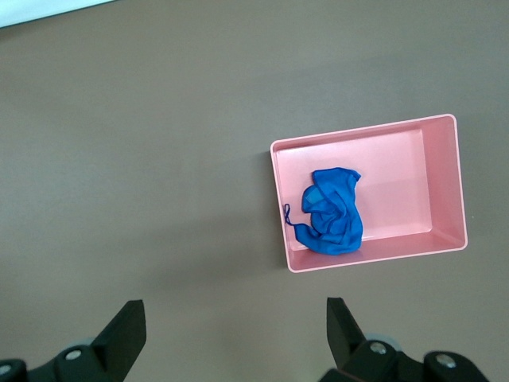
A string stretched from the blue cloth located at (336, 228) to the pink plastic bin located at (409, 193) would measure 178 mm.
